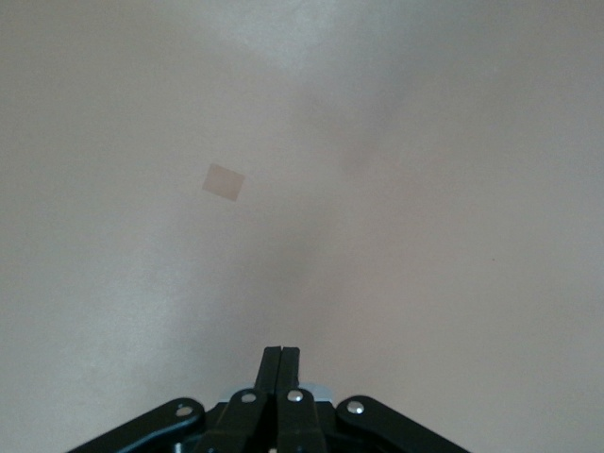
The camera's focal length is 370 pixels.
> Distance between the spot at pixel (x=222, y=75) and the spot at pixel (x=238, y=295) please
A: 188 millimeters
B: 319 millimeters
A: 188 millimeters
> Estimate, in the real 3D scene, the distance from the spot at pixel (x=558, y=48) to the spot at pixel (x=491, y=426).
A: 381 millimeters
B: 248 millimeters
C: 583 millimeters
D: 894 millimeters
A: 381 millimeters
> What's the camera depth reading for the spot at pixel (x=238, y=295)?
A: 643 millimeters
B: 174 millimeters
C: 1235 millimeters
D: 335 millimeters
D: 335 millimeters
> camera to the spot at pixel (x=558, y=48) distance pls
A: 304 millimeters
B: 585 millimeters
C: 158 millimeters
A: 304 millimeters
